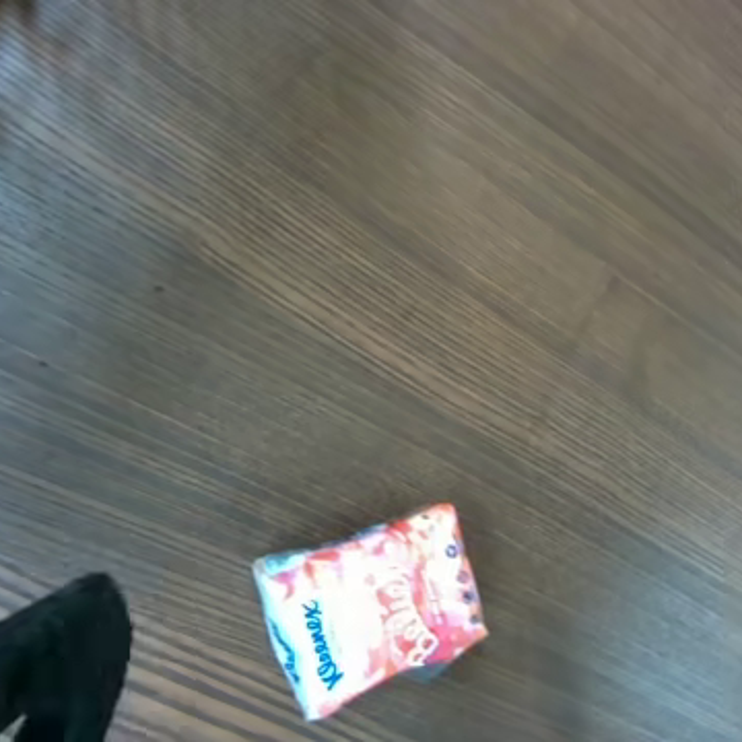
Operator: how long is the small red-and-white packet at x=369, y=596
Robot: about 7.2 centimetres
Operator: Find the true width of the small red-and-white packet at x=369, y=596.
Robot: about 4.8 centimetres
Operator: How far from the camera would you say the small red-and-white packet at x=369, y=596 is?
Robot: about 22.7 centimetres
